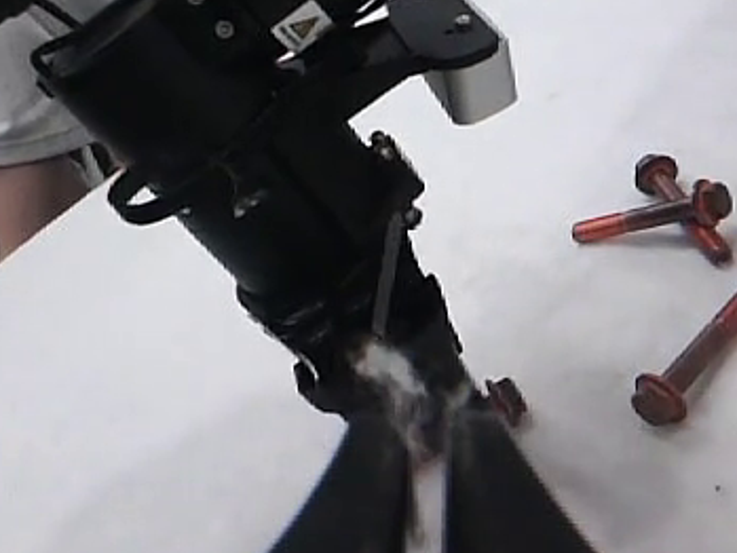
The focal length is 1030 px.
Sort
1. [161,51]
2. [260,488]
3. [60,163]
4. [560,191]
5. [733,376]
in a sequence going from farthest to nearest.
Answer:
[60,163]
[560,191]
[260,488]
[733,376]
[161,51]

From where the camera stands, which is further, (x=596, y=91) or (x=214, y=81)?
(x=596, y=91)

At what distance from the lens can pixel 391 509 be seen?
0.10 m

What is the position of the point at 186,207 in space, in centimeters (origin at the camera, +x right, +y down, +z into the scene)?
(-4.9, -1.9, 28.0)

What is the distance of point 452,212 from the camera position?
1.715ft

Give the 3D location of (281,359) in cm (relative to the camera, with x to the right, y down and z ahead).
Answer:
(-4.1, 4.0, 49.7)

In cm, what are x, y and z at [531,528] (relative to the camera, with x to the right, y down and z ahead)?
(1.4, 2.2, 9.2)

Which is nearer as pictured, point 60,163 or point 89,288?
point 89,288

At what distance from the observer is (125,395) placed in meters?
0.54

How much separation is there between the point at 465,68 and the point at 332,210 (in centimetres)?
5.4

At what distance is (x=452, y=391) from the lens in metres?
0.34

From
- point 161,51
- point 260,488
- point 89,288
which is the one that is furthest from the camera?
point 89,288

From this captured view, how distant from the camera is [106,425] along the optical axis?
1.730 feet

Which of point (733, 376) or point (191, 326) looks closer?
point (733, 376)

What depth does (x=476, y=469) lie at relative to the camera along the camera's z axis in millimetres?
102

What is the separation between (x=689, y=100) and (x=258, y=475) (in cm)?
27.4

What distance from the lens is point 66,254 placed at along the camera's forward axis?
2.315 feet

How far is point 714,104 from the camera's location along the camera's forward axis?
489 millimetres

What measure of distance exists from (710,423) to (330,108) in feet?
0.58

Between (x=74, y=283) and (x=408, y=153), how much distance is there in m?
0.23

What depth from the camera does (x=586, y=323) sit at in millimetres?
417

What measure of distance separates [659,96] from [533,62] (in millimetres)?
109

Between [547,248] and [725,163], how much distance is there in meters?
0.09
